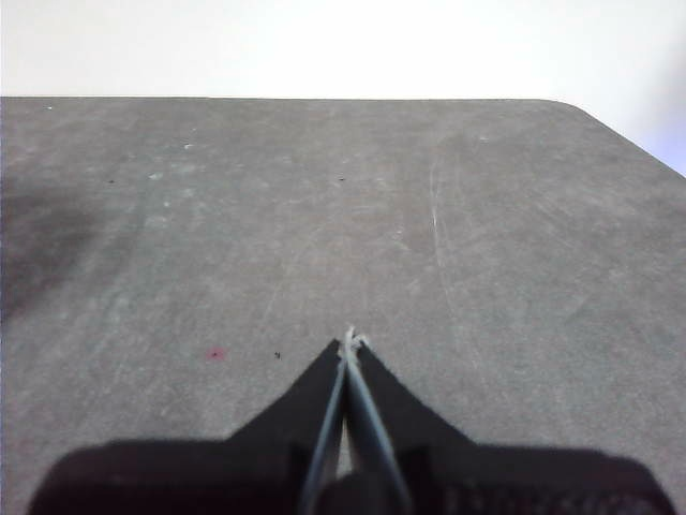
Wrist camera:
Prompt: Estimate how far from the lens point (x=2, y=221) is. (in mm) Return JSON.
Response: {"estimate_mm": 401}

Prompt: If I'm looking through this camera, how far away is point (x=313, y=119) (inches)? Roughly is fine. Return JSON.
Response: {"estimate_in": 26}

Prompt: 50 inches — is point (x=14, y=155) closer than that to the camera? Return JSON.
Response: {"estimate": true}

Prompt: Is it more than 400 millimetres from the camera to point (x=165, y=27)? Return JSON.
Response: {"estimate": true}

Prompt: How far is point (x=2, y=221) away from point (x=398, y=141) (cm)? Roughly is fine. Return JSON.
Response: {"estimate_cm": 41}

